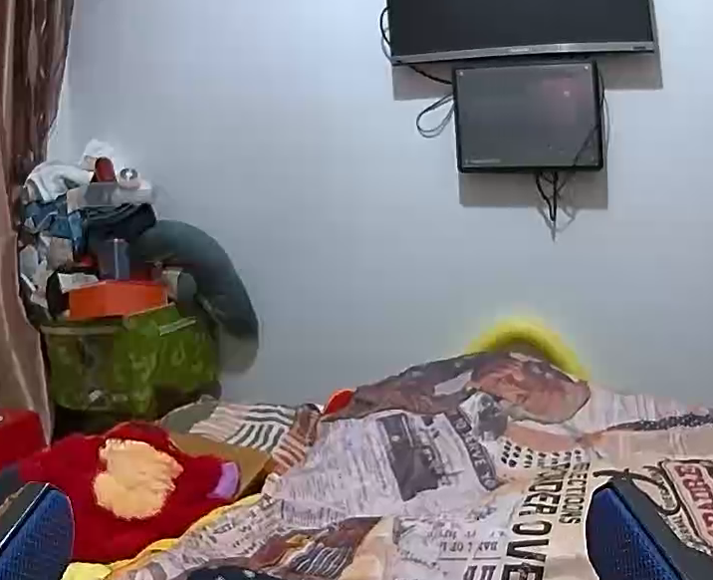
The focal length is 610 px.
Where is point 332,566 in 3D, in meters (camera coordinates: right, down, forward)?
(-0.025, 0.304, 0.625)

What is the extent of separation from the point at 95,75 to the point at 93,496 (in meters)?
1.94

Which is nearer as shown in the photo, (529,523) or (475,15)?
(529,523)

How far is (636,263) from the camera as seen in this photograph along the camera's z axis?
5.158 ft

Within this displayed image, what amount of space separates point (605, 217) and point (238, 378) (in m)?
1.33

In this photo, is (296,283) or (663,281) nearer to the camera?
(663,281)

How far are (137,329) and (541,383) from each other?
120.3 cm

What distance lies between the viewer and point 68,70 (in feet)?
7.24

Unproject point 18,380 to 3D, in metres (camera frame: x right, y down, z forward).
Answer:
(-1.089, 0.288, 1.746)

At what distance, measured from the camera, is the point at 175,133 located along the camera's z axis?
204.8cm

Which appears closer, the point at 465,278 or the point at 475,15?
the point at 475,15

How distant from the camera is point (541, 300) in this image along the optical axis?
169.5 cm

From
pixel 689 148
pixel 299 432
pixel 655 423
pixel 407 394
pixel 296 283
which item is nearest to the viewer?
pixel 655 423

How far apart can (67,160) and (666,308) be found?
2200mm

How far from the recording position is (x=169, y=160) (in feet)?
6.80

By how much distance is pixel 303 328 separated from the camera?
199.3 cm

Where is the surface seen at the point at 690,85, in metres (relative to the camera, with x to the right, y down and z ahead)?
(0.912, -0.557, 1.421)

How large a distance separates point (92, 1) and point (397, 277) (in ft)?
5.46

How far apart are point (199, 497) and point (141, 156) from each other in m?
1.62

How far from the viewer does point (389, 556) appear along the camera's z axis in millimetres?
627

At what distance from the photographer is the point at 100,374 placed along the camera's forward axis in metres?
1.74

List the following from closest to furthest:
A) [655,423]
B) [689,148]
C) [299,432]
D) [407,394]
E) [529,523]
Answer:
1. [529,523]
2. [655,423]
3. [407,394]
4. [299,432]
5. [689,148]

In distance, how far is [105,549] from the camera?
0.67m
